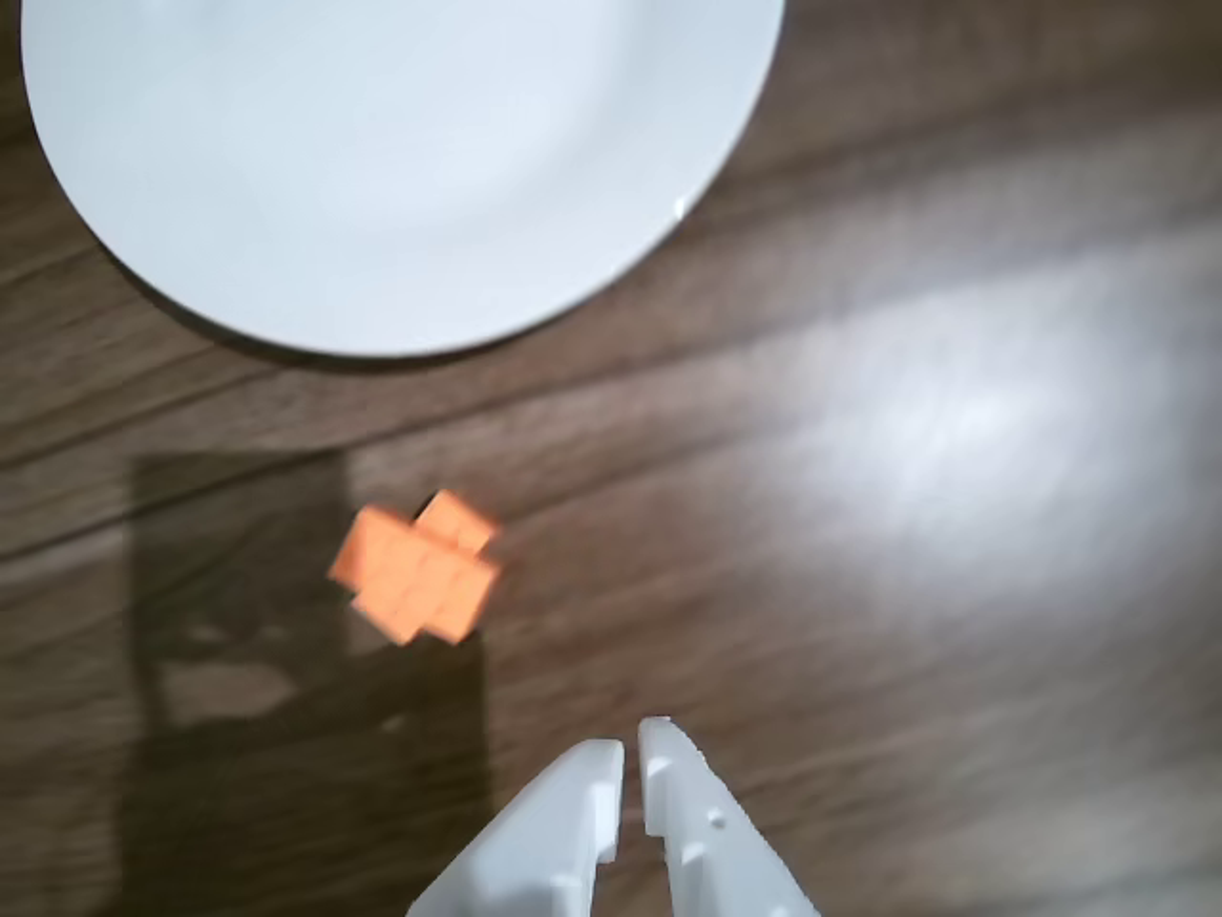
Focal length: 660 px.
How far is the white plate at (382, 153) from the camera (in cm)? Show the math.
Physical size ≈ 16.3 cm
Edge pixels: (58, 180), (711, 180)
Apparent size = 711 - 58 = 653 px
Depth = focal length × physical size / apparent size = 660 × 16.3 / 653 = 16.5 cm
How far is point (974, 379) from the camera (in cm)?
16.3
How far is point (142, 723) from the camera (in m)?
0.18
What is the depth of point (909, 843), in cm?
15.5
